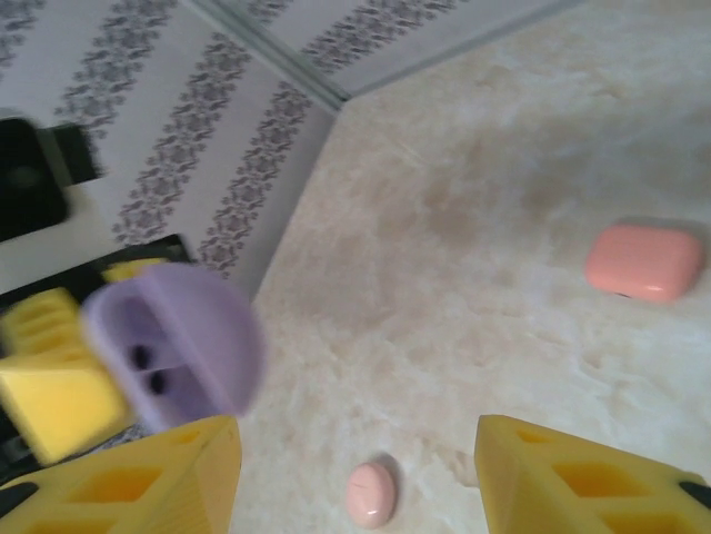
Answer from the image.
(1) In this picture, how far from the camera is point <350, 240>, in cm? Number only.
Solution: 57.2
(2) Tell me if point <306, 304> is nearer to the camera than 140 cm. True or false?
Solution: True.
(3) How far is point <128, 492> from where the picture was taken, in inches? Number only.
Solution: 2.9
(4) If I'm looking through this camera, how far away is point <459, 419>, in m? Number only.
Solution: 0.333
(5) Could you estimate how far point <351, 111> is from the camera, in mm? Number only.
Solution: 749
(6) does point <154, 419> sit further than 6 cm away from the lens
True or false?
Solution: True.
